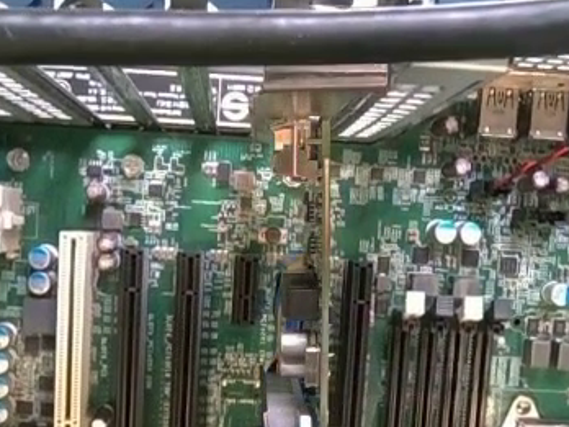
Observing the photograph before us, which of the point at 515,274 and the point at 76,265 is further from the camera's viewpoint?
the point at 515,274

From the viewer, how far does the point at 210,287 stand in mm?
236

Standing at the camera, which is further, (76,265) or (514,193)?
(514,193)

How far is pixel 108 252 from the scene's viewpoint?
227 millimetres

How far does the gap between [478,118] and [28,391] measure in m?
0.19

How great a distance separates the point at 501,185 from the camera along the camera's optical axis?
0.22 metres

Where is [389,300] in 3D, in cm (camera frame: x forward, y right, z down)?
(24.1, 3.9, 3.3)

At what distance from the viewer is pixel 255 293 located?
232 mm

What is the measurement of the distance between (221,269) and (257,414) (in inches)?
2.21

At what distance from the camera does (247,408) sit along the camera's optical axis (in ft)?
0.77

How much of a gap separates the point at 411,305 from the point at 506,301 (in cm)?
3.3

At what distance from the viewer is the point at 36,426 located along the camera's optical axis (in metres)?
0.23

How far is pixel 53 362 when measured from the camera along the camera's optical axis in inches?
9.05

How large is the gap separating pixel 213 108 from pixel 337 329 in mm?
94

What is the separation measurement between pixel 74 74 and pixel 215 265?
99 millimetres

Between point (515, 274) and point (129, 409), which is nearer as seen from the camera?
point (129, 409)

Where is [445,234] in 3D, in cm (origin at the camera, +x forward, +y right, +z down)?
(23.3, 5.7, 0.8)

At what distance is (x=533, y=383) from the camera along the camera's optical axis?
0.802 ft

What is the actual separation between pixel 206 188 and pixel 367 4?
4.68 inches

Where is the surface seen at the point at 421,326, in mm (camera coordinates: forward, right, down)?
(237, 50, 42)

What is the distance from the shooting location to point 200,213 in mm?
237
